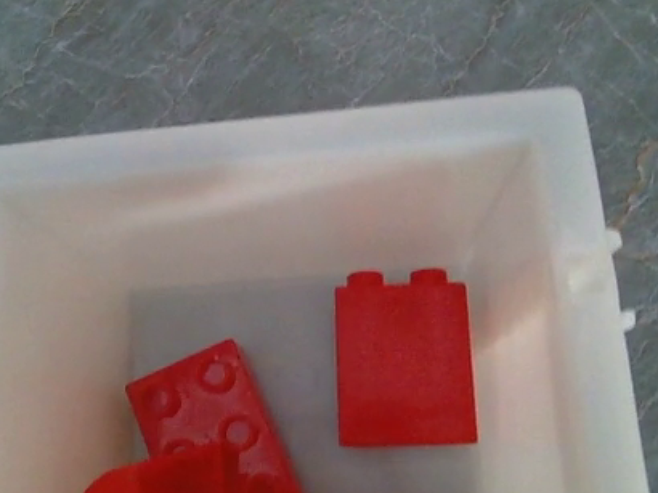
Input: If you're looking at the red two-by-three brick at (203, 402) in the image and want to look at the red lego at (406, 391) next, which way do you shift your gaze, left or right?
Output: right
Input: If I push the red two-by-three brick at (203, 402) from its left side, will it move toward the centre or away from the centre of the photo?
Output: toward the centre
